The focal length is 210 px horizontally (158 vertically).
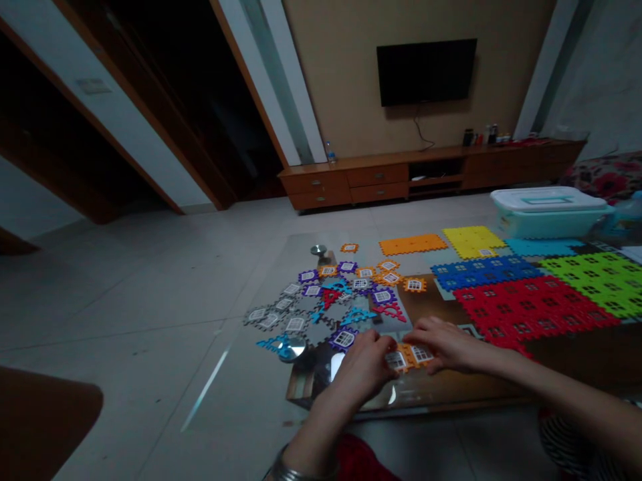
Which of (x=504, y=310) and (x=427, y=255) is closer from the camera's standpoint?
(x=504, y=310)

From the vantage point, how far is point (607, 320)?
0.892 ft

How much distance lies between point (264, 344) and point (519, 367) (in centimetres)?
41.7

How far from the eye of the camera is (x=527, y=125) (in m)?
1.520

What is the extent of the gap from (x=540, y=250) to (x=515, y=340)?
1.200 feet

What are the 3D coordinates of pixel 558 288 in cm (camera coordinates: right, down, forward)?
(50.7, 14.1, 34.8)

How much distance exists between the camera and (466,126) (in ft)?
5.583

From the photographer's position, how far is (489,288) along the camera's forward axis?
1.304ft

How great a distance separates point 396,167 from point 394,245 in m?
1.322

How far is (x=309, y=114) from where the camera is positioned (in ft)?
5.484

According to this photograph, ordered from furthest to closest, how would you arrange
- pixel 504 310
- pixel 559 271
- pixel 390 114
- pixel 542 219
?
pixel 390 114, pixel 542 219, pixel 559 271, pixel 504 310

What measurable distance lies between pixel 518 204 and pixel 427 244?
30.3cm

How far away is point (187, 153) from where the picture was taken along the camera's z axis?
222.4 cm

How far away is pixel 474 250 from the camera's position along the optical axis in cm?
51.8

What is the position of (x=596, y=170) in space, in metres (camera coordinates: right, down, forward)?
(1.289, -0.439, 0.703)

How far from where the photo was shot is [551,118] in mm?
1419

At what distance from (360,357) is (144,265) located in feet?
6.641

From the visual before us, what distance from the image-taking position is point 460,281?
1.439ft

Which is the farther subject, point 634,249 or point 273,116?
point 273,116

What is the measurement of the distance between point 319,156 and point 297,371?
198.7cm

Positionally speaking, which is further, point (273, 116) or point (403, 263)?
point (273, 116)

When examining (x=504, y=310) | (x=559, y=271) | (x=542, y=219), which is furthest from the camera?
(x=542, y=219)

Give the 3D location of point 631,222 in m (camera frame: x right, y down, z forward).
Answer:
(0.802, -0.061, 0.368)
